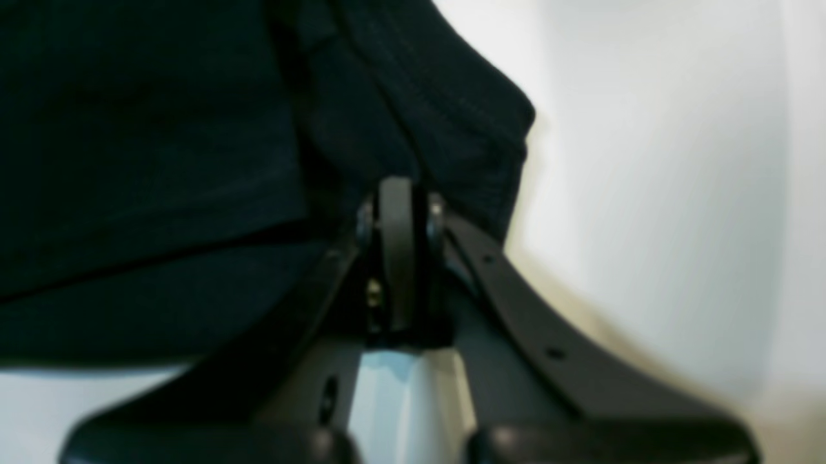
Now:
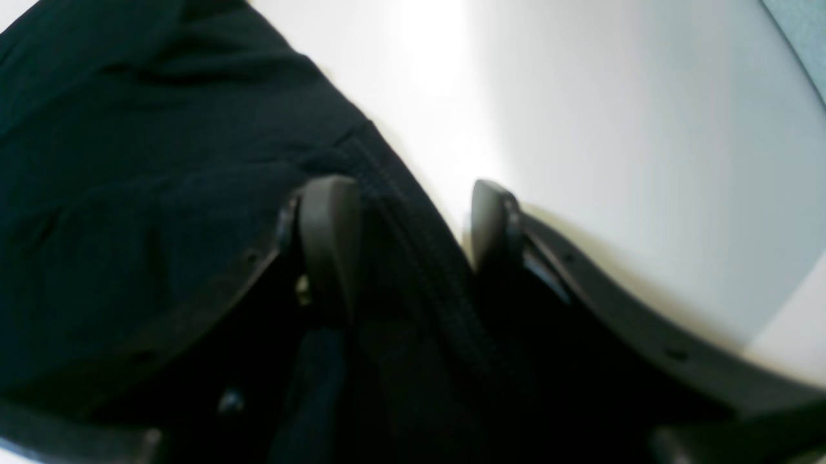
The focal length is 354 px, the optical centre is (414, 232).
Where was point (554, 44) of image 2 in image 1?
out of view
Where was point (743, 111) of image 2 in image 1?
out of view
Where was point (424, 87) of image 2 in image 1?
out of view
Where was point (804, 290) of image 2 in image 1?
out of view
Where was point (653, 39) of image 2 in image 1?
out of view
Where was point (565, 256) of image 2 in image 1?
on the gripper
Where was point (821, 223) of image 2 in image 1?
out of view
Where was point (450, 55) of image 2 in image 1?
out of view
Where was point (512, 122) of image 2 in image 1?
out of view
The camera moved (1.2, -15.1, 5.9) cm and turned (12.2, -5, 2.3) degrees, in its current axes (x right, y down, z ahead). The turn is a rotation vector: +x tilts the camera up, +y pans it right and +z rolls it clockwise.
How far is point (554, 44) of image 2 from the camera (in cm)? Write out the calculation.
In image 1: out of view, so can't triangulate
Estimated depth: about 13.2 cm
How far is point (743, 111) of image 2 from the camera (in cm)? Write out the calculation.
In image 1: out of view, so can't triangulate
Estimated depth: about 11.9 cm
